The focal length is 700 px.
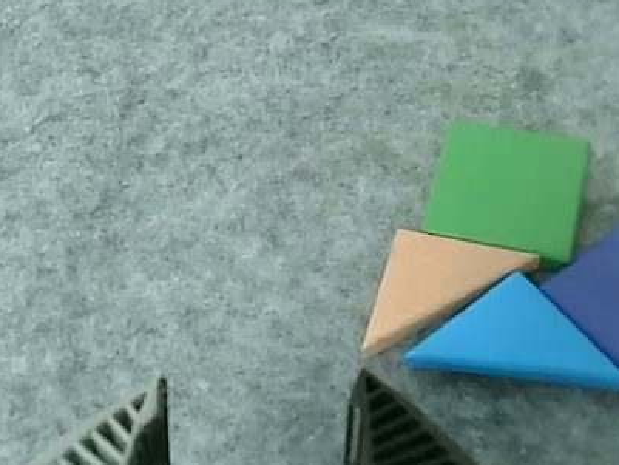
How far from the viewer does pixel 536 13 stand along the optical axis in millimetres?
207

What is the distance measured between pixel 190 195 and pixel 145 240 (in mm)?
18

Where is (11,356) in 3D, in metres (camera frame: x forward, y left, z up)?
(0.179, 0.080, -0.033)

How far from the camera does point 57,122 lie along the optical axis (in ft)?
0.703

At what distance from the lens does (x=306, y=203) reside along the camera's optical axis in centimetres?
18.9

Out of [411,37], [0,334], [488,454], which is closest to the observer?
[488,454]

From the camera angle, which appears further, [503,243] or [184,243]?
[184,243]

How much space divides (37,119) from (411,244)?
12.5 centimetres

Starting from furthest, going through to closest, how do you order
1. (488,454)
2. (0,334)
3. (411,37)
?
(411,37) → (0,334) → (488,454)

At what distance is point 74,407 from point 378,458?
0.310ft

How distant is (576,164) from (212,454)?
110mm

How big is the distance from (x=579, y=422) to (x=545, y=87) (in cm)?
8.9

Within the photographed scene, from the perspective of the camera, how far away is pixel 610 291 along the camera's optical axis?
15.8 cm

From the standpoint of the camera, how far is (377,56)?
20.9cm

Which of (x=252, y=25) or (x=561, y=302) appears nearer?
(x=561, y=302)

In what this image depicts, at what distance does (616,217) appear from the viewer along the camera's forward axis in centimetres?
17.6

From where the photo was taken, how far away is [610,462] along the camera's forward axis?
0.150m

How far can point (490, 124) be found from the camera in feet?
0.636

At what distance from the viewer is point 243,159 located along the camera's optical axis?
0.653ft

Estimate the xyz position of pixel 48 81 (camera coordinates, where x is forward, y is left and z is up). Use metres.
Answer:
(0.222, 0.084, 0.049)

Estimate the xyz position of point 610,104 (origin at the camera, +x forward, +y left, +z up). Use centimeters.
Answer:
(19.0, -7.6, 3.2)

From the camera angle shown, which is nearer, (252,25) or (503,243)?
(503,243)

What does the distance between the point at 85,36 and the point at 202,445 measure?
0.463 feet
